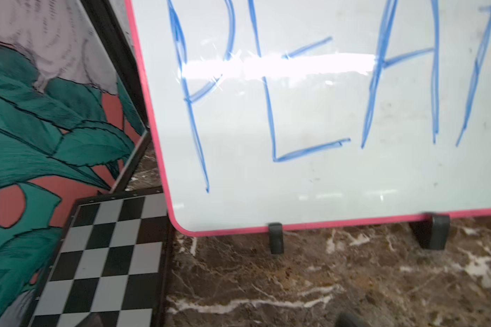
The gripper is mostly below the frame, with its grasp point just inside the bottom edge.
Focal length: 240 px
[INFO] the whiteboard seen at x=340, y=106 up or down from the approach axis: up
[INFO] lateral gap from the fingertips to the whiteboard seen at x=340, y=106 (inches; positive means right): 4.2
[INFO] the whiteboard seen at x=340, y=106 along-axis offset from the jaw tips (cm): 14.9
